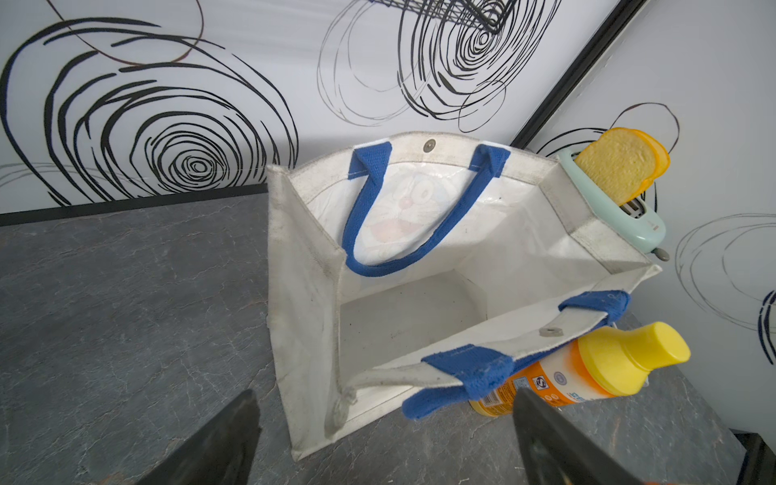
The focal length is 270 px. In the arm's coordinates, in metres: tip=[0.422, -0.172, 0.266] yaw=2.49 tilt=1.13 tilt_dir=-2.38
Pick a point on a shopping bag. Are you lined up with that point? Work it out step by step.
Shopping bag: pixel (482, 235)
Where the gripper would land if lowered vertically: (312, 440)
Error right in the image ~ 0.197 m
Error up in the image ~ 0.227 m
Image right, in the arm's axes = (cos(yaw), sin(yaw)) = (cos(2.49), sin(2.49)) = (-0.795, 0.606)
Image up, in the arm's axes = (-sin(yaw), cos(yaw)) = (-0.606, -0.795)
Move = error right * image right + error up * image up = 0.197 * (-0.795, 0.606) + 0.227 * (-0.606, -0.795) = (-0.294, -0.061) m
Goal = tip + move = (0.422, -0.172) + (-0.294, -0.061) = (0.128, -0.233) m
Length of the move = sqrt((-0.294)**2 + (-0.061)**2) = 0.300 m
Lined up (within 0.02 m)? 0.300 >= 0.02, so no
